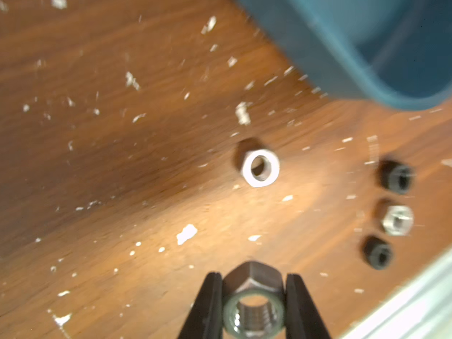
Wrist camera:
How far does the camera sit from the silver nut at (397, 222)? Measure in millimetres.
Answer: About 210 millimetres.
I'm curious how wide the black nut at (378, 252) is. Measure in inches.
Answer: I'd estimate 1.0 inches.
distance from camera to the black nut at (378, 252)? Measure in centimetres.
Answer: Roughly 20.4 centimetres.
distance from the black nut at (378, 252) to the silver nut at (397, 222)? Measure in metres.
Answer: The distance is about 0.030 metres.
